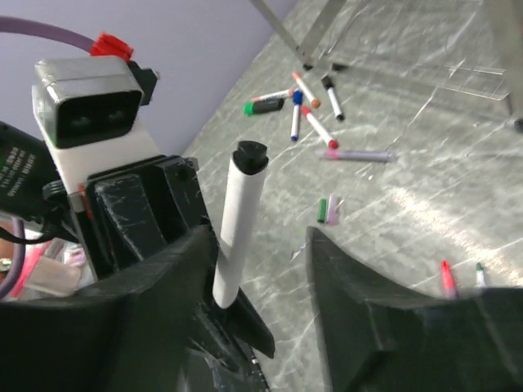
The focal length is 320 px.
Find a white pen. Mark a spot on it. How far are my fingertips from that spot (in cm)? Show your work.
Where the fingertips would meet: pixel (256, 234), depth ≈ 14.9 cm
White pen: pixel (239, 237), depth ≈ 12.6 cm
Ahead = object depth - fingertip depth = 12.6 - 14.9 = -2.3 cm
Right of the fingertips ≈ -0.6 cm
Down from the fingertips ≈ -0.2 cm
Straight-line distance = √(ahead² + right² + down²) = √((-2.3)² + (-0.6)² + (-0.2)²) = 2.4 cm
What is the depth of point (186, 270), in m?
0.108
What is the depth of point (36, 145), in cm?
21.5
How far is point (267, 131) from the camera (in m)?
0.595
